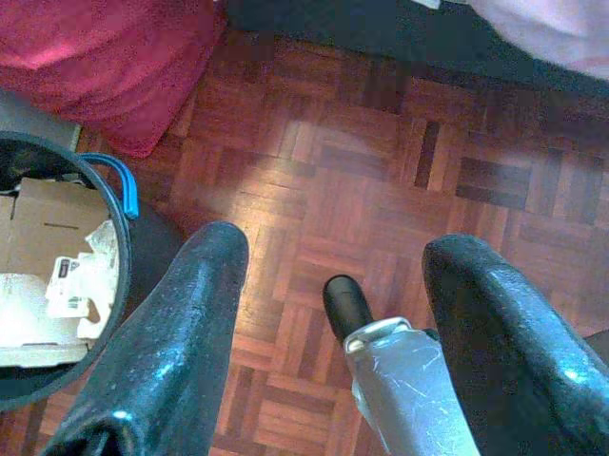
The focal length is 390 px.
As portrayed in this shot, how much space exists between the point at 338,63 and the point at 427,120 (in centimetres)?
19.5

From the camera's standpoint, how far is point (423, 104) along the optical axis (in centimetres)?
69.6

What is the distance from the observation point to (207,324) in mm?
64

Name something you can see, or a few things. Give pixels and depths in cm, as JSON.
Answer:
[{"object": "dark parquet floor", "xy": [381, 171], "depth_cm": 69.0}]

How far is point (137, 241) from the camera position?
0.457 meters

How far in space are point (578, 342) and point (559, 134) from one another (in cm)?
77.8

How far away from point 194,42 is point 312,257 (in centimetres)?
41.1

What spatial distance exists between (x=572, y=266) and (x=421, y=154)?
332 mm

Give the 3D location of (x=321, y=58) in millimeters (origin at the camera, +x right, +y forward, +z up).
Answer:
(30, 710, 315)

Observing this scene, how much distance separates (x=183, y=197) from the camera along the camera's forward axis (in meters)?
0.704

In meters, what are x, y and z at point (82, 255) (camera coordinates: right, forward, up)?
(-0.304, 0.523, -0.037)

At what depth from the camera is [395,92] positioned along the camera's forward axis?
701 millimetres

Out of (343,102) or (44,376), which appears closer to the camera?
(44,376)

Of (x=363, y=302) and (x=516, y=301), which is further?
(x=363, y=302)

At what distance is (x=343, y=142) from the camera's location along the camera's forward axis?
2.285ft

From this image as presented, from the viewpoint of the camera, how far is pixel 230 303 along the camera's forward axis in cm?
8.1

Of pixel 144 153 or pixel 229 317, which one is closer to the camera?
pixel 229 317

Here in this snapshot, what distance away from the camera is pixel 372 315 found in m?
0.674
